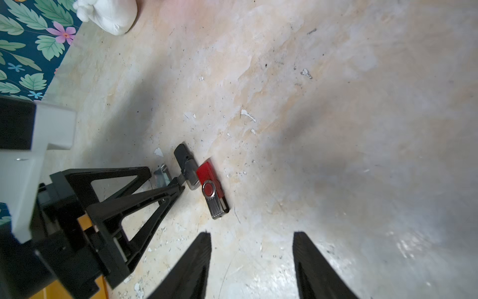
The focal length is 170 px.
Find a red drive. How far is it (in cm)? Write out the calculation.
Pixel: (213, 192)
Edge pixels: (202, 164), (222, 215)
Size in the image = sqrt((222 - 202)**2 + (215 - 164)**2) = 55 px
Physical size ~ 5.5 cm
Depth = focal length * physical size / size in the image = 170 * 5.5 / 55 = 17.0 cm
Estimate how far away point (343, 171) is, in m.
0.127
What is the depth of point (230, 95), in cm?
18.2
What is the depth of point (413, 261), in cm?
10.5
